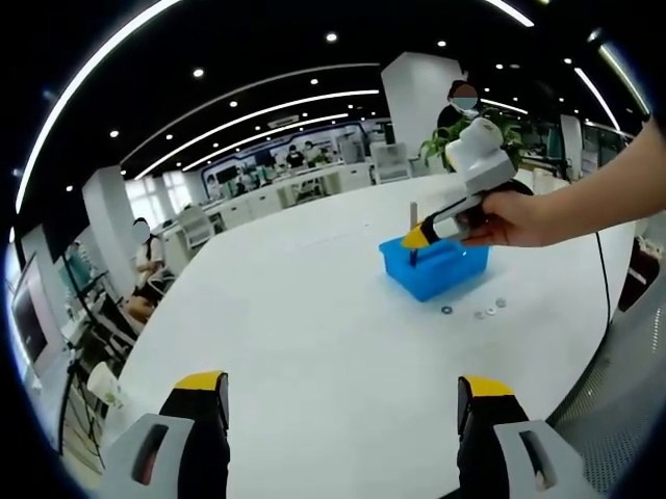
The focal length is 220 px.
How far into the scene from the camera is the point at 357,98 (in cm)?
410.2

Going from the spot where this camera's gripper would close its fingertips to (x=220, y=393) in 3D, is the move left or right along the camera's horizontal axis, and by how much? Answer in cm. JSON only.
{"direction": "left", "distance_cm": 5.8}

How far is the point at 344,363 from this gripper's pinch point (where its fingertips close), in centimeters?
13.9

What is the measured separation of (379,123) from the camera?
460.4cm

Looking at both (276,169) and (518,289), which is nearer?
(518,289)

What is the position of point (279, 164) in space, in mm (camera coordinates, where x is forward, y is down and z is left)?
(4732, -2567, 1610)

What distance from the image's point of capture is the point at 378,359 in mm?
240

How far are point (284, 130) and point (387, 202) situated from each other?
5.085 m

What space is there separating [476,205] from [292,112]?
219.41 inches

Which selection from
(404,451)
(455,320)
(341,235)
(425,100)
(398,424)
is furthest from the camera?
(425,100)

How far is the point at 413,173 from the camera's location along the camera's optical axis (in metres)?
2.684

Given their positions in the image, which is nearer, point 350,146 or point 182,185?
point 350,146

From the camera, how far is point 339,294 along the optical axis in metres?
0.365

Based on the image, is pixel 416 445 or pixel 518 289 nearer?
pixel 416 445

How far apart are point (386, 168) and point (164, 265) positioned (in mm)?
2820

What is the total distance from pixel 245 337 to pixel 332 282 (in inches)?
7.25

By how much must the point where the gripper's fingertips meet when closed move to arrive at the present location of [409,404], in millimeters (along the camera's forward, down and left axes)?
(66, 75, -60)

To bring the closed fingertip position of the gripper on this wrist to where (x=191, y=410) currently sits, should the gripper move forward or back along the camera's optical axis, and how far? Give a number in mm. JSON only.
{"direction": "back", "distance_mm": 61}

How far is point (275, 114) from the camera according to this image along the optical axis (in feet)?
13.229

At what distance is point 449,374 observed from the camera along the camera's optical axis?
0.197 metres

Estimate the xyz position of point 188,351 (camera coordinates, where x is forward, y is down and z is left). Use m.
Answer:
(0.301, 0.147, 0.281)

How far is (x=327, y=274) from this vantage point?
427 mm

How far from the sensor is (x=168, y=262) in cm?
228.7

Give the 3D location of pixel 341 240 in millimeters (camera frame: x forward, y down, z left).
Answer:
(556, -75, 10)

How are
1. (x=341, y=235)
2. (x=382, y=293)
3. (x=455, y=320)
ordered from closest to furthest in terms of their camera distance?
1. (x=455, y=320)
2. (x=382, y=293)
3. (x=341, y=235)

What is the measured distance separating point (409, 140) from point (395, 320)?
11.985 feet

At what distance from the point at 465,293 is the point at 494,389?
9.72 inches
